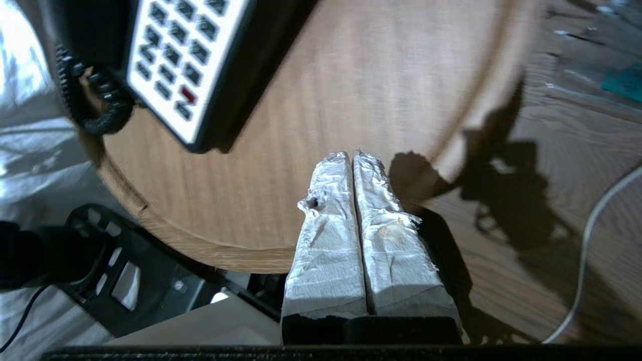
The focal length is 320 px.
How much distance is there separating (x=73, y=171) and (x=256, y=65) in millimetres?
489

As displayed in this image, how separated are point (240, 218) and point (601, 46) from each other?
0.58 metres

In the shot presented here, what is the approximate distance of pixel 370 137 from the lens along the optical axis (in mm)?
203

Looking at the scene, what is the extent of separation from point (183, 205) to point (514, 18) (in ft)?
0.88

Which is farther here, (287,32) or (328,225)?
(287,32)

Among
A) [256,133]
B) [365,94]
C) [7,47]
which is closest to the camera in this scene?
[365,94]

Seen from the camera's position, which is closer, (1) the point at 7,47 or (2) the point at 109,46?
(2) the point at 109,46

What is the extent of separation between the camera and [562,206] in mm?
665

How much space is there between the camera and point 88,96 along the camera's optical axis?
0.30 meters

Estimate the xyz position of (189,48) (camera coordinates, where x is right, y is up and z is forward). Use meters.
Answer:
(-0.081, 0.080, 0.195)

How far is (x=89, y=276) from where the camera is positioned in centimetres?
48.3

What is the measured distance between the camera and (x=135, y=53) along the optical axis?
0.22 meters

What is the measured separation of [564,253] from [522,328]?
0.688ft

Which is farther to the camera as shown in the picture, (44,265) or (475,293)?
(475,293)

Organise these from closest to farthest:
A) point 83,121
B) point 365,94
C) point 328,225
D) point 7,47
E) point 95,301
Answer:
point 328,225
point 365,94
point 83,121
point 7,47
point 95,301

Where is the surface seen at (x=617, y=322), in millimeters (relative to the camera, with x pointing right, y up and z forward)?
(616, -298, 663)

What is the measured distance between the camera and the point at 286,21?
0.645ft

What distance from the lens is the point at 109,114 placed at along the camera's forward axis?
274 mm

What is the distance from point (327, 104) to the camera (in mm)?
213

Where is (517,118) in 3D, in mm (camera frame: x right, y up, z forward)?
(412, 131, 673)

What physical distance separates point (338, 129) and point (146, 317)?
0.43m

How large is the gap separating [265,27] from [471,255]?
75.2 cm

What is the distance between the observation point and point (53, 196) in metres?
0.52
